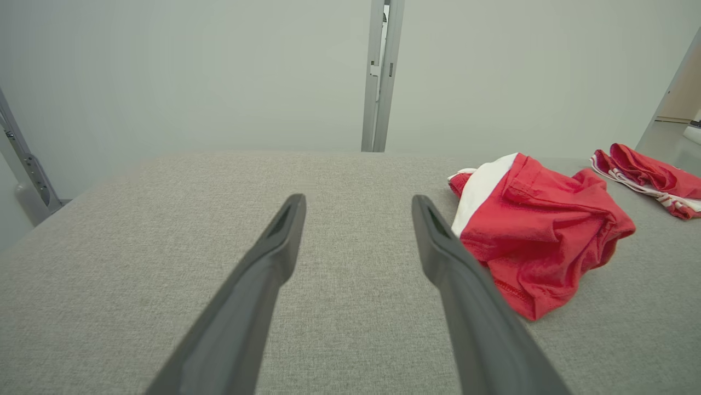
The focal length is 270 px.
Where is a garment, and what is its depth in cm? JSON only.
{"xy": [539, 230], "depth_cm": 22.3}
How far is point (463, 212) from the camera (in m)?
0.275
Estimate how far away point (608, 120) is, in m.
0.859
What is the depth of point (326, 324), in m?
0.211
